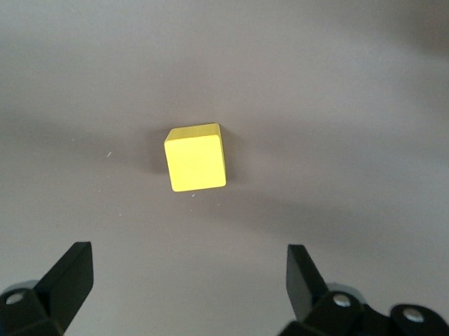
1. how about the yellow block, up or down from the gripper axis in the gripper cam?
up
2. How far must the jaws travel forward to reach the level of the yellow block?
about 13.5 cm
